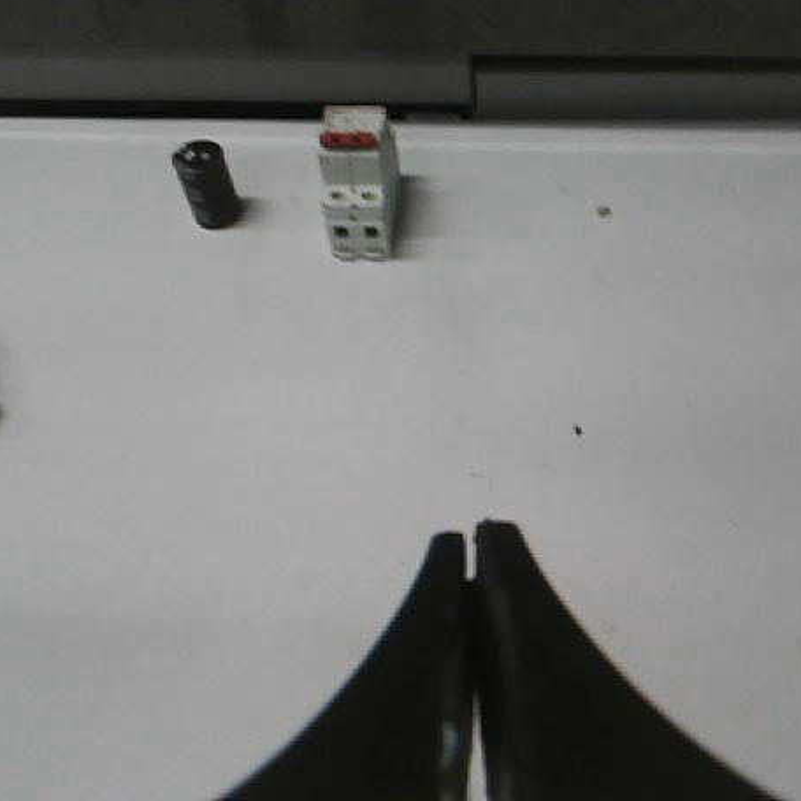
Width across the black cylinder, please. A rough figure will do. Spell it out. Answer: three centimetres
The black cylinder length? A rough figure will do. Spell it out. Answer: five centimetres
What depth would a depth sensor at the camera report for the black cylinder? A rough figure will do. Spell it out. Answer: fifty-one centimetres
